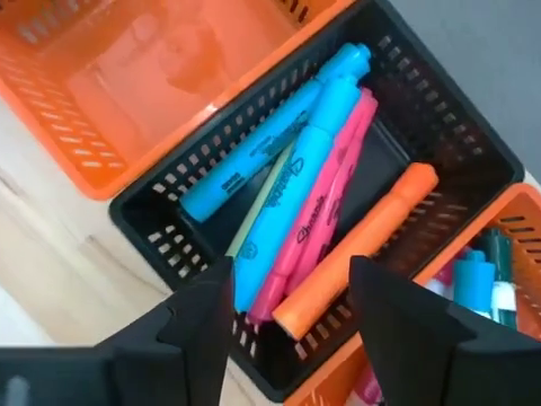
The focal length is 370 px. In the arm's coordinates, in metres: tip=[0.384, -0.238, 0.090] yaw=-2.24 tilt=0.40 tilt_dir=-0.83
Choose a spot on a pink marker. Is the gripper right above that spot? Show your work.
Pink marker: at (269, 297)
Spot straight below the gripper: (270, 249)
Error right in the picture ≈ 0.000 m
Error up in the picture ≈ -0.023 m
Picture right, in the arm's axes = (cos(yaw), sin(yaw)) = (cos(-2.24), sin(-2.24)) = (-0.620, -0.784)
Picture up, in the arm's axes = (-sin(yaw), cos(yaw)) = (0.784, -0.620)
Move = error right * picture right + error up * picture up = 0.000 * (-0.620, -0.784) + (-0.023) * (0.784, -0.620) = (-0.018, 0.014) m
Goal = tip + move = (0.384, -0.238) + (-0.018, 0.014) = (0.366, -0.224) m
Distance to move = sqrt((-0.018)^2 + 0.014^2) = 0.023 m
Lined up (within 0.02 m)? 0.023 >= 0.02, so no
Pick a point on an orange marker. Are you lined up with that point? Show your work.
Orange marker: at (307, 302)
Spot straight below the gripper: (270, 249)
Error right in the picture ≈ 0.018 m
Error up in the picture ≈ -0.024 m
Picture right, in the arm's axes = (cos(yaw), sin(yaw)) = (cos(-2.24), sin(-2.24)) = (-0.620, -0.784)
Picture up, in the arm's axes = (-sin(yaw), cos(yaw)) = (0.784, -0.620)
Move = error right * picture right + error up * picture up = 0.018 * (-0.620, -0.784) + (-0.024) * (0.784, -0.620) = (-0.030, 0.001) m
Goal = tip + move = (0.384, -0.238) + (-0.030, 0.001) = (0.354, -0.237) m
Distance to move = sqrt((-0.030)^2 + 0.001^2) = 0.030 m
Lined up (within 0.02 m)? 0.030 >= 0.02, so no
